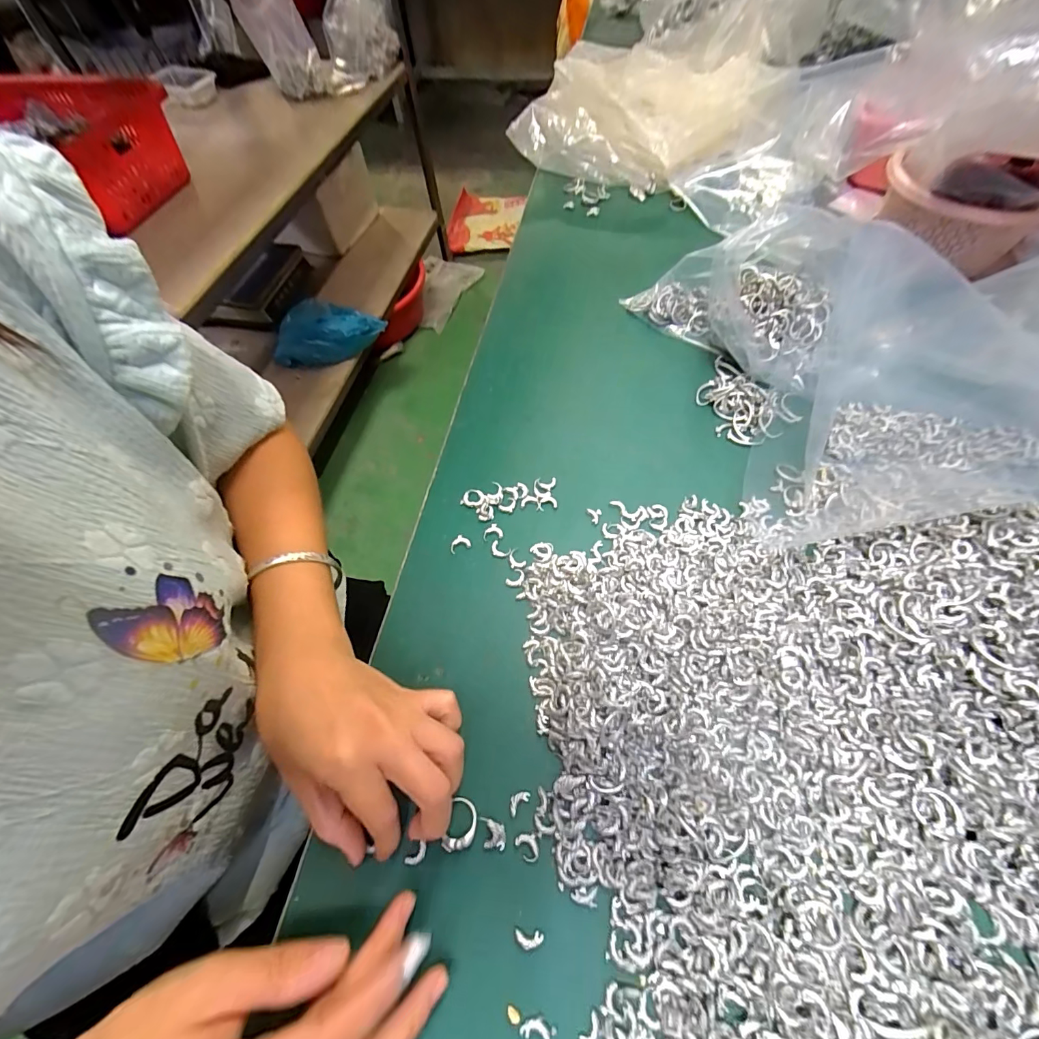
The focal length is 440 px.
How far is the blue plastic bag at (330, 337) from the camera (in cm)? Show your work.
Edge pixels: (278, 332), (383, 331)
True size ~ 27.9 cm
Size in pixels = sqrt((383 - 278)**2 + (332 - 331)**2) = 105 px
Distance from the camera = focal length * true size / size in pixels = 440 * 27.9 / 105 = 116.9 cm
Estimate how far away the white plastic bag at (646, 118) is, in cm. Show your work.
Edge pixels: (507, 136), (786, 75)
True size ~ 39.7 cm
Size in pixels = sqrt((786 - 507)**2 + (136 - 75)**2) = 286 px
Distance from the camera = focal length * true size / size in pixels = 440 * 39.7 / 286 = 61.1 cm
